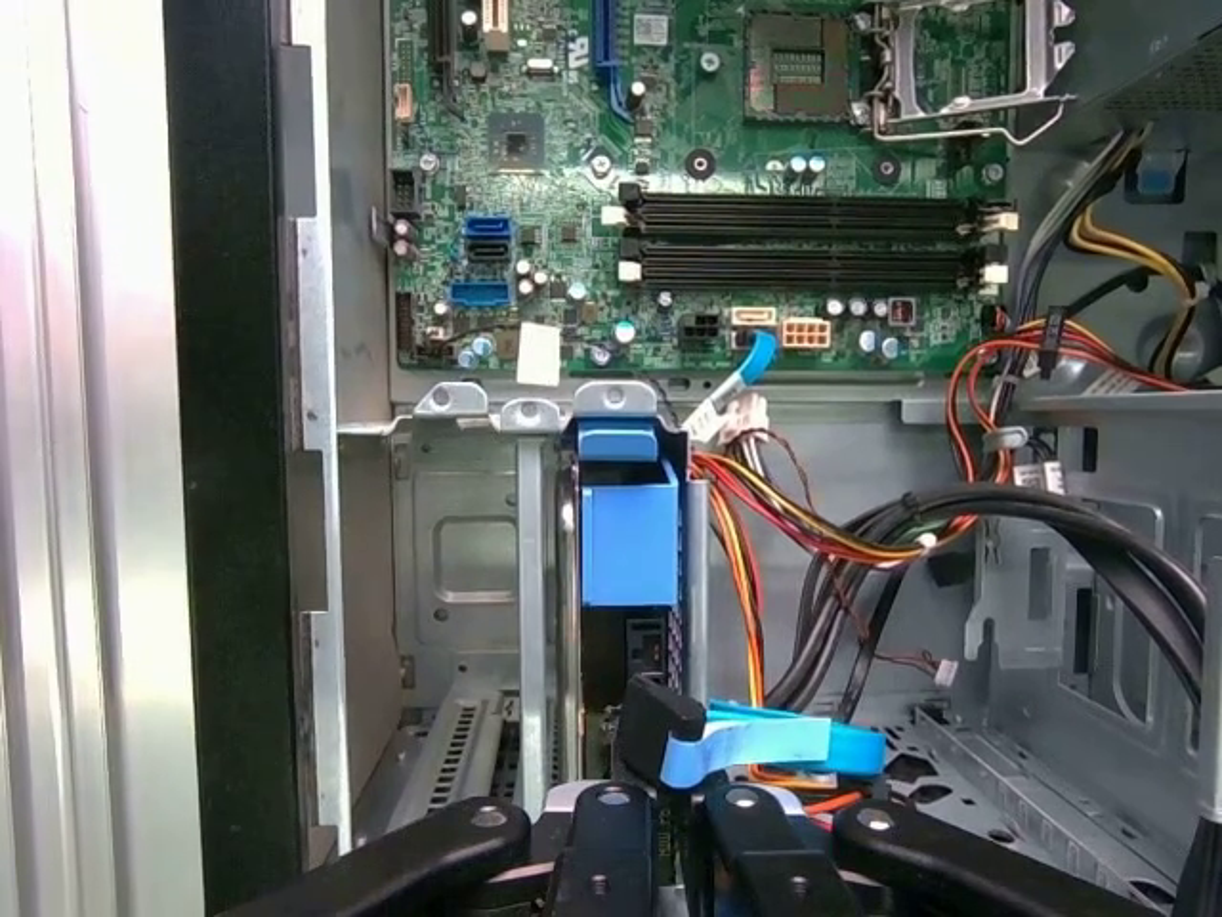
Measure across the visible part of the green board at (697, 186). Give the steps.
Real size ~ 23.7 cm
Edge pixels: (415, 186), (1003, 186)
Size in pixels = 1003 - 415 = 588 px
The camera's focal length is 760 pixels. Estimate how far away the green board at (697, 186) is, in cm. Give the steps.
Depth = focal length * real size / size in pixels = 760 * 23.7 / 588 = 30.6 cm
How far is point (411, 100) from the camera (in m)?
0.291
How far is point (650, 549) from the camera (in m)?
0.166
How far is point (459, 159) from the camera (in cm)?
29.5
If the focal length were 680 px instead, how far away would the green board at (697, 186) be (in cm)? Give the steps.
Depth = focal length * real size / size in pixels = 680 * 23.7 / 588 = 27.4 cm
